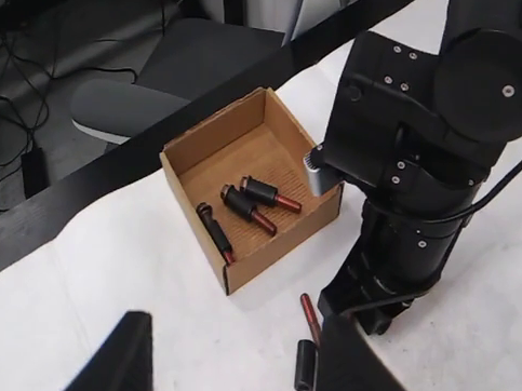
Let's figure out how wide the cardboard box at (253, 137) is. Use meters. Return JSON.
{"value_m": 0.151}
